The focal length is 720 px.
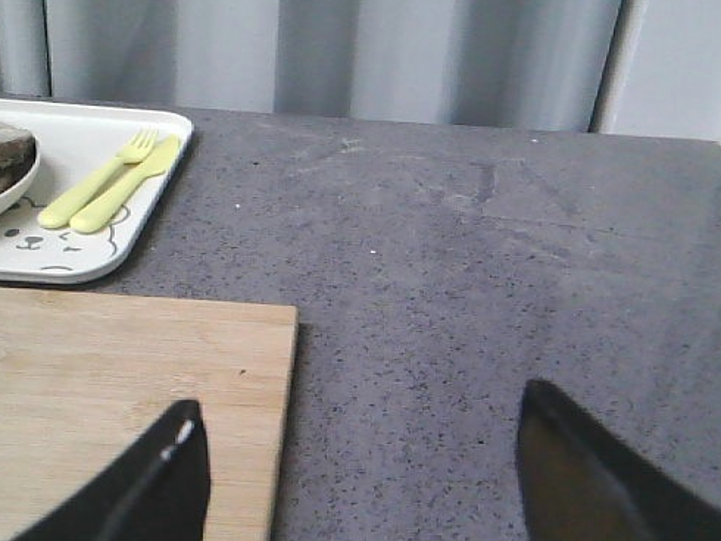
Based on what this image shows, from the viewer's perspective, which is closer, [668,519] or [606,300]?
[668,519]

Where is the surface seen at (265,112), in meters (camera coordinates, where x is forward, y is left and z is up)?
(0.751, 0.099, 0.165)

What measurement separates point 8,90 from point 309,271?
1.423ft

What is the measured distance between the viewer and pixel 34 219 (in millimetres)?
514

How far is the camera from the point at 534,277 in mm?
507

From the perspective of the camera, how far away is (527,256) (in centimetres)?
52.8

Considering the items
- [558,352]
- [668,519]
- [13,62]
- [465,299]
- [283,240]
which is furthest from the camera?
[13,62]

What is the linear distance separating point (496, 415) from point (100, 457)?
20.0 cm

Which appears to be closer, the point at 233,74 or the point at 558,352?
the point at 558,352

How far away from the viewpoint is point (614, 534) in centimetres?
7.7

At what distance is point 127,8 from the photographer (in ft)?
2.331

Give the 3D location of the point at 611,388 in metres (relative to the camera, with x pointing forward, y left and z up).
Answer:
(0.417, -0.142, -0.067)

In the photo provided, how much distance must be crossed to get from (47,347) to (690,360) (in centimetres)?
37.0

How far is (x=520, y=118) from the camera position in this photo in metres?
0.745

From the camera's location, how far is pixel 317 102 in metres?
0.744

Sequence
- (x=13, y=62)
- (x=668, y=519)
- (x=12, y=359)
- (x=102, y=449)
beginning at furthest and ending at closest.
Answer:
(x=13, y=62), (x=12, y=359), (x=102, y=449), (x=668, y=519)

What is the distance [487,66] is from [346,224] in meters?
0.277

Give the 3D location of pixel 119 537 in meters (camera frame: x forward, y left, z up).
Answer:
(0.076, 0.025, -0.028)

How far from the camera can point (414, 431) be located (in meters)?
0.378

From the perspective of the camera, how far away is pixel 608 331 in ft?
1.515

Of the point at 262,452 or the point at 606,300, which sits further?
the point at 606,300

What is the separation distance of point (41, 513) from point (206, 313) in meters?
0.142

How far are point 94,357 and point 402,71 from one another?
45.8 cm
